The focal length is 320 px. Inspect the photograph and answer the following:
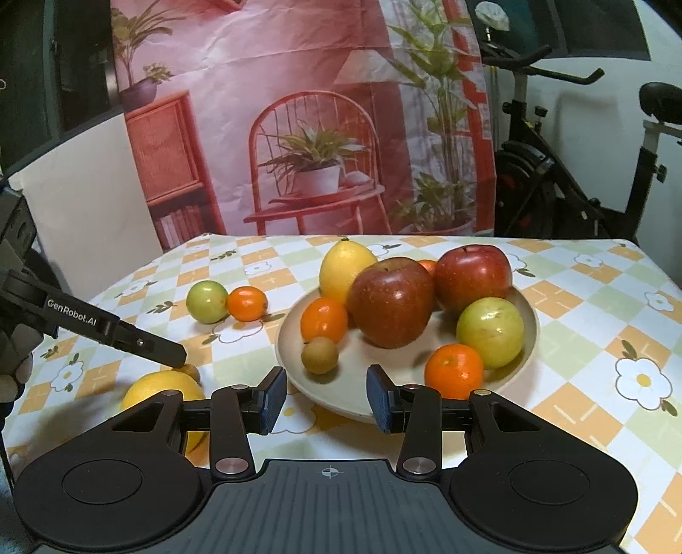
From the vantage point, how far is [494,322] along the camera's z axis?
17.3 cm

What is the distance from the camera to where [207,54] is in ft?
2.162

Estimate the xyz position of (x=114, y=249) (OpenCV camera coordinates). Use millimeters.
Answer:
(-865, -198, 1074)

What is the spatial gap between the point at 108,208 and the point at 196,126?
573mm

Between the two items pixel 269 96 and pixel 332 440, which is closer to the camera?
pixel 332 440

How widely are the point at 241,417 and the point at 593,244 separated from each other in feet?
1.585

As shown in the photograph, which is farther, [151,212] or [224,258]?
[151,212]

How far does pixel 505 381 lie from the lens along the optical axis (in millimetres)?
156

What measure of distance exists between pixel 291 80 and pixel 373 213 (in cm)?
50.4

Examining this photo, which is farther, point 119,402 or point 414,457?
point 119,402

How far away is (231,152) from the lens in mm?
813

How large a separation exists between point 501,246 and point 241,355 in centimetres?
34.0

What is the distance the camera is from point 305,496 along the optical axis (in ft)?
0.155

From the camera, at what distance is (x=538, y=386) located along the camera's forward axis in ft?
0.549

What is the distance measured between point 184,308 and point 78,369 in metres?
0.160

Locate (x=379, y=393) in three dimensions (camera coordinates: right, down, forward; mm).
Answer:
(19, 34, 110)

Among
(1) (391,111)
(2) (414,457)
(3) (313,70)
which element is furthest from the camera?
(1) (391,111)

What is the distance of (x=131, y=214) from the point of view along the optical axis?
1047 mm

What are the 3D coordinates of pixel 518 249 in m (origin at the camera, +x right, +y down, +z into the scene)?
(0.245, -0.062, 0.350)

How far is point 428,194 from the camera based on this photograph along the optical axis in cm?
104.0

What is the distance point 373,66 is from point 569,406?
1027mm

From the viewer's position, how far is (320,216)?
38.31 inches

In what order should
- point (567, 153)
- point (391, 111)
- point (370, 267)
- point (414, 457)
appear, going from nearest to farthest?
point (414, 457) → point (370, 267) → point (391, 111) → point (567, 153)
